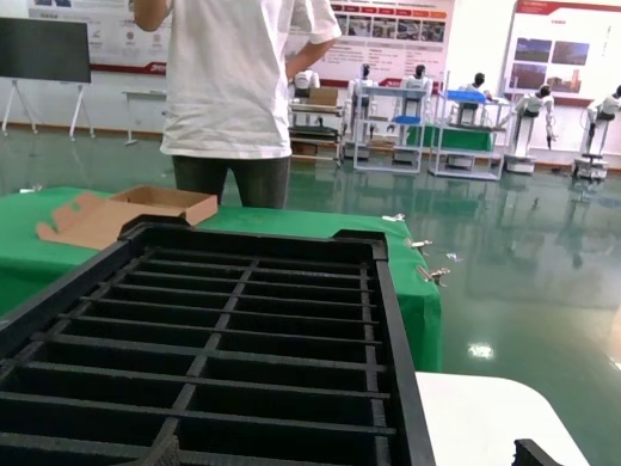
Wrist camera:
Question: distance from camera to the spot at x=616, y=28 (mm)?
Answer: 6206 millimetres

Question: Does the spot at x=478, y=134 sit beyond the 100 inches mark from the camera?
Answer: Yes

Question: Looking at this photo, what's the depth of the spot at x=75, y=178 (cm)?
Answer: 471.5 centimetres

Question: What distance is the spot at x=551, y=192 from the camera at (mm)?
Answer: 5665 millimetres

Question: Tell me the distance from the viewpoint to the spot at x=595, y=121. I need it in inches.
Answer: 237.0 inches

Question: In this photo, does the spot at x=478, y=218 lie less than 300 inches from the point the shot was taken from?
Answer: Yes

